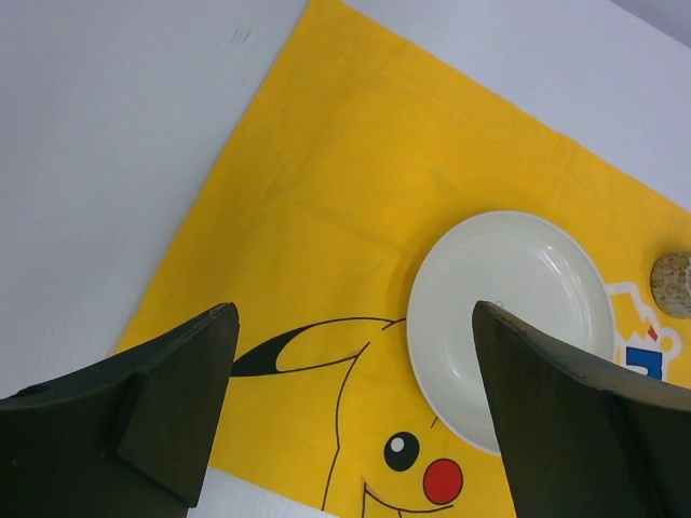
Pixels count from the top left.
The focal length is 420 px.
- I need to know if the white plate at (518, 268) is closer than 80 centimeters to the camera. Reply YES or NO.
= YES
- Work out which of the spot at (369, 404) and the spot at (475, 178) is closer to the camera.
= spot at (369, 404)
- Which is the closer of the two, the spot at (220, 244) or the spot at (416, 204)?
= spot at (220, 244)
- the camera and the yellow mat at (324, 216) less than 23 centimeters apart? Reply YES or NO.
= NO
